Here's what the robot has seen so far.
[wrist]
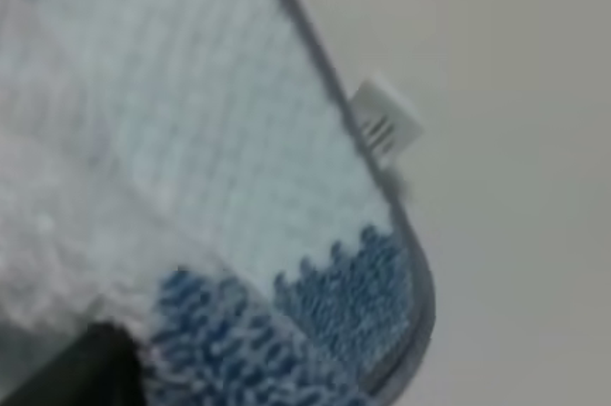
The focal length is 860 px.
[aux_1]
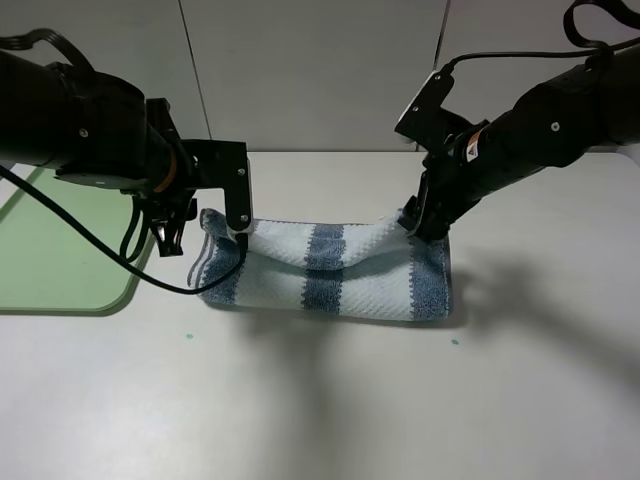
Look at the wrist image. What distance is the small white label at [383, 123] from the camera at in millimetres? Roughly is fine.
~221 millimetres
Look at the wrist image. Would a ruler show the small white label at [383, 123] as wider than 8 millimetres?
yep
